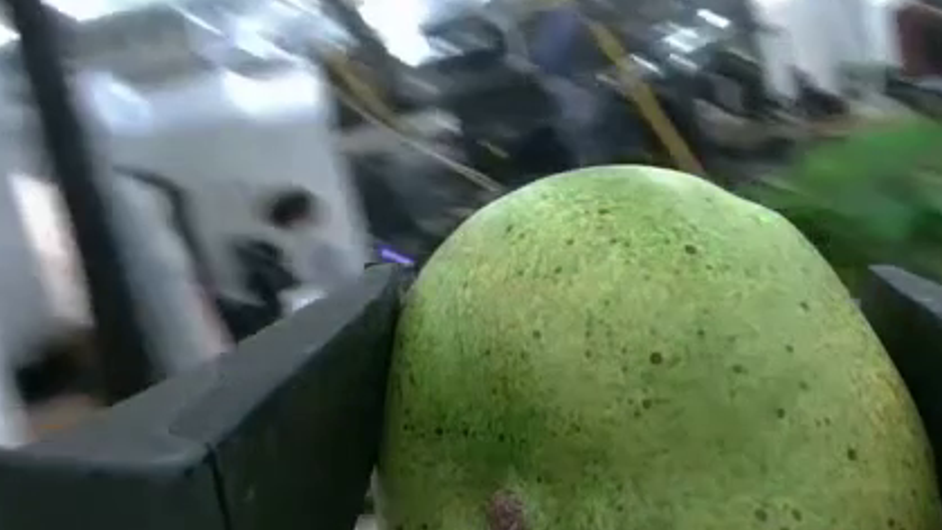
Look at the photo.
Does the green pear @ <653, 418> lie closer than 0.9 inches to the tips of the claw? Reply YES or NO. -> NO.
